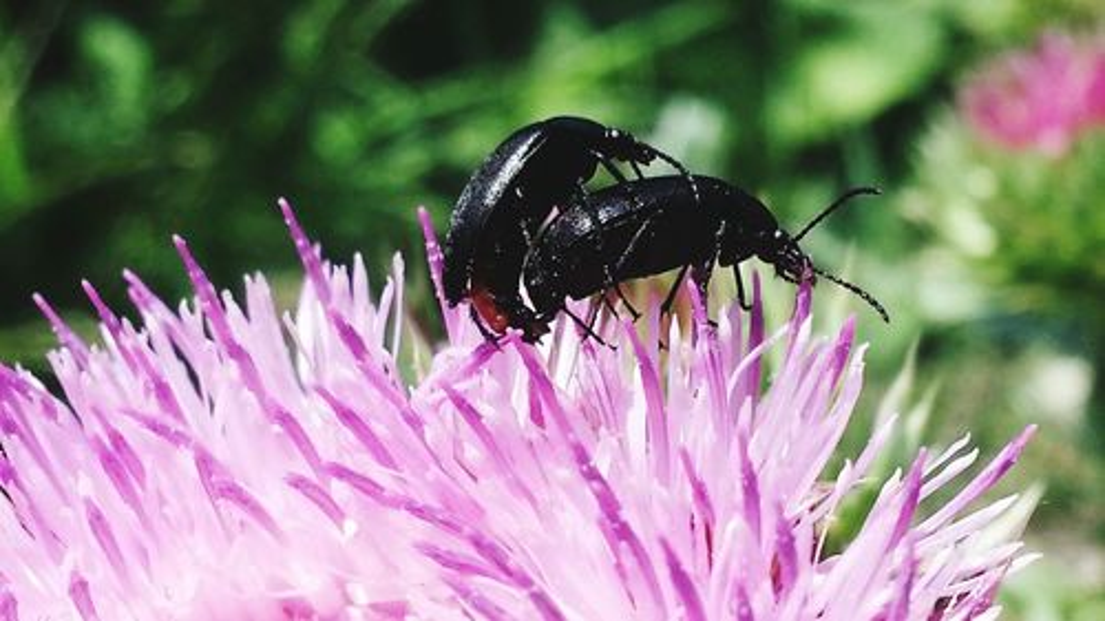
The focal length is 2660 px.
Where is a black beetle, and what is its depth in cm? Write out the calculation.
Position in the image: (666, 239)
Opposite edges: (529, 253), (878, 191)
Size in pixels = sqrt((878 - 529)^2 + (253 - 191)^2) = 354 px
Physical size ≈ 1.2 cm
Depth = focal length * physical size / size in pixels = 2660 * 1.2 / 354 = 9.0 cm
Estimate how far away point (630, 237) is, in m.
0.086
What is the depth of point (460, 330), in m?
0.092
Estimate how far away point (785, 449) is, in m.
0.084
